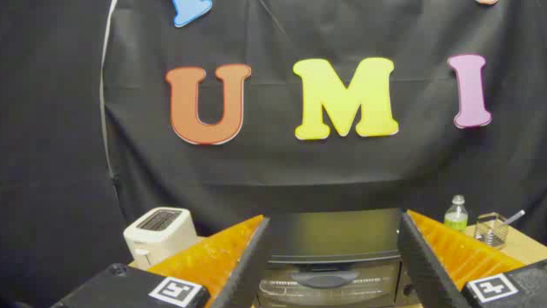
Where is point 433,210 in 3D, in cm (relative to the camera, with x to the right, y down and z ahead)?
(54.9, 25.7, 86.2)

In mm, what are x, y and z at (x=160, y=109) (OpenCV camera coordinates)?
(-419, -165, 947)

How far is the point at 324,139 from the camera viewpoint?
89.8cm

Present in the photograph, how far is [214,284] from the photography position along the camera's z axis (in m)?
0.092

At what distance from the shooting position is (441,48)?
0.785m

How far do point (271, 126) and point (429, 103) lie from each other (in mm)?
545

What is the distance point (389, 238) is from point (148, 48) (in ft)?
3.450

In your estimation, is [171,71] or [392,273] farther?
[171,71]

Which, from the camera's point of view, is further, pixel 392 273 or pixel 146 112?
pixel 146 112

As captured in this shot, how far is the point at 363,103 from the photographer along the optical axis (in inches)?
34.08

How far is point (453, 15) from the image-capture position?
74.8cm

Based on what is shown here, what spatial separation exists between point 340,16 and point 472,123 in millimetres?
645

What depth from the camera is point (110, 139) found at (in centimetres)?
95.6

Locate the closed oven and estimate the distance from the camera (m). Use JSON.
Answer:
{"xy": [332, 264], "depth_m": 0.428}

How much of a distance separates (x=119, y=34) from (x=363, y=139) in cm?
104.9

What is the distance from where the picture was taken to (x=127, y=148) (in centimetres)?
96.7

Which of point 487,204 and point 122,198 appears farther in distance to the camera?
point 122,198

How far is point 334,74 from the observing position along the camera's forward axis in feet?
2.860
